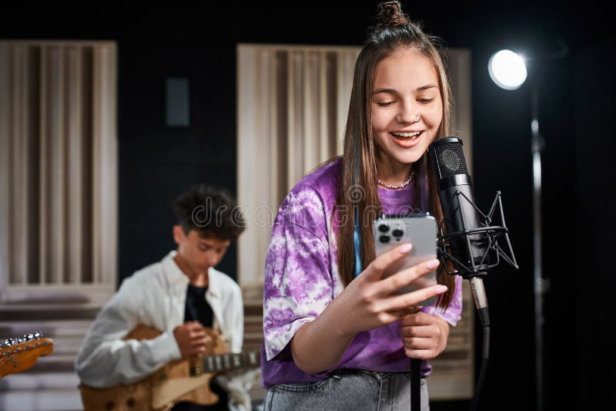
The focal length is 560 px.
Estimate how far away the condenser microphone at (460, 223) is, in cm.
91.1
